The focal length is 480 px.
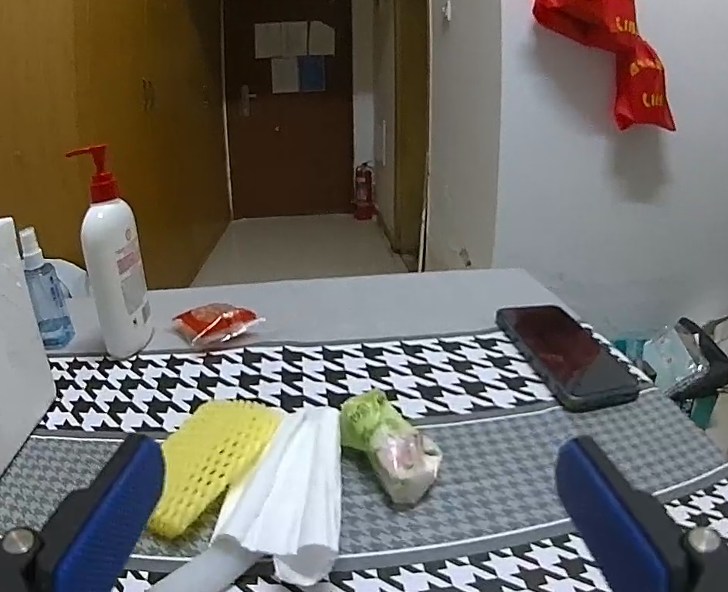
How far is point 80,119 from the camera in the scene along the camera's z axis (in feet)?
4.033

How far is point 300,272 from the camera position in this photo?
8.944 ft

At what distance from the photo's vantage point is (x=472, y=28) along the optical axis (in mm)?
1370

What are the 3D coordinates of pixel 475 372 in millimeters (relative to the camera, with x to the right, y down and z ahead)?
(95, 65, 390)

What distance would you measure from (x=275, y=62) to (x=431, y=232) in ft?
7.551

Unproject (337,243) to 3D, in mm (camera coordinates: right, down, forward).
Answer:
(-180, -363, 3246)

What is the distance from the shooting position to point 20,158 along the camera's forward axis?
1.211 metres

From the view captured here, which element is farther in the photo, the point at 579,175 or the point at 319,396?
the point at 579,175

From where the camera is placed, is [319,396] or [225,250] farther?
[225,250]

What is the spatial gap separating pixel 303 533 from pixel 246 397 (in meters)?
0.174

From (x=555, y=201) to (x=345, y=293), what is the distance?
1.047m

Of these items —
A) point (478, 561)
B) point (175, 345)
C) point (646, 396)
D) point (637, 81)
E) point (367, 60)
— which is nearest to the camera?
point (478, 561)

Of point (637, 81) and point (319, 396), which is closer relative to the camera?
point (319, 396)

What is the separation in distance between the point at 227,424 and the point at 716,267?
1934 mm

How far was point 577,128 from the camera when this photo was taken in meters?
1.264

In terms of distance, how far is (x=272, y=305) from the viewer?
1.698 feet

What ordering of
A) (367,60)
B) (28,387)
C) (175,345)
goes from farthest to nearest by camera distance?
(367,60) > (175,345) > (28,387)

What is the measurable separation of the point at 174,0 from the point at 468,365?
101.94 inches

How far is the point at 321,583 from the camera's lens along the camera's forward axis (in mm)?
208

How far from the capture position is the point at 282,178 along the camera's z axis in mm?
3822

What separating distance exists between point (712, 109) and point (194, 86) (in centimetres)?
274.1

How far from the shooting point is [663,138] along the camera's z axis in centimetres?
129.5

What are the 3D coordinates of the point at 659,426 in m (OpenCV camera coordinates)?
(0.228, 0.099, 0.304)
